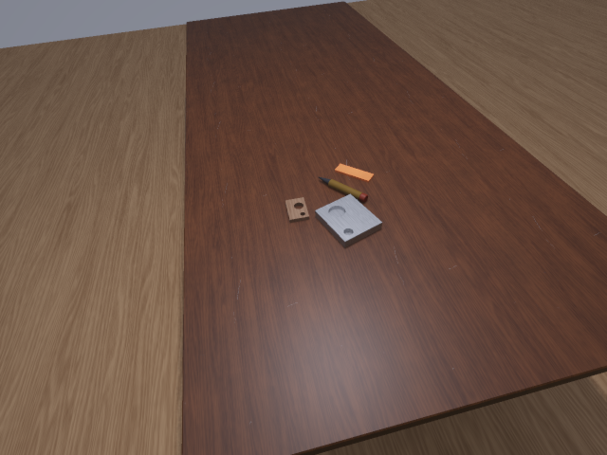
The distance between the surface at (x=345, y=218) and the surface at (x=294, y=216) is 10.9 centimetres.
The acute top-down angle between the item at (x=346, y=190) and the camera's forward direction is 47°.
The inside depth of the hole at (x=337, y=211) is 0.9 centimetres.
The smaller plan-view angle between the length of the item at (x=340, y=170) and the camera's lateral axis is 33°.
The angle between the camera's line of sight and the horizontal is 46°.
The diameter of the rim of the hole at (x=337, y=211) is 3.6 centimetres.
